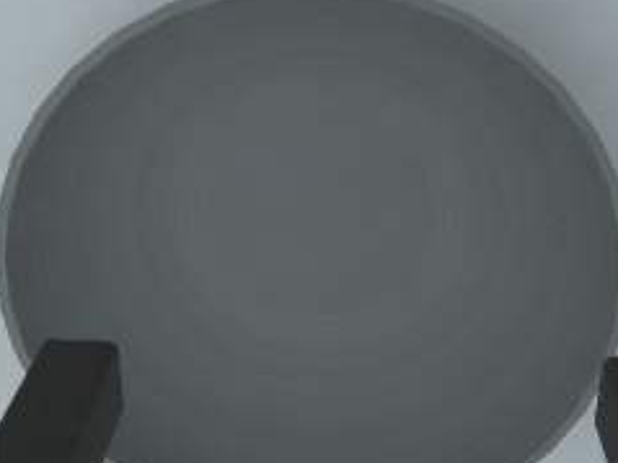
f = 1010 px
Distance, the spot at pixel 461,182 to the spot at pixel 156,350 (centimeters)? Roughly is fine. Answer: Approximately 10 cm.
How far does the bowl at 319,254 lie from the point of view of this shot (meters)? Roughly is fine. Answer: Maybe 0.30 m.
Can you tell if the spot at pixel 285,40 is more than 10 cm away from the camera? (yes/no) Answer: yes
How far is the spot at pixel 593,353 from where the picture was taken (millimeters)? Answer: Close to 266 mm.
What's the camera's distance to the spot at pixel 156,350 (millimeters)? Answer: 304 mm, roughly.
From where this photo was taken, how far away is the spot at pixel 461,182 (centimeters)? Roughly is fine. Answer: The depth is 29 cm.
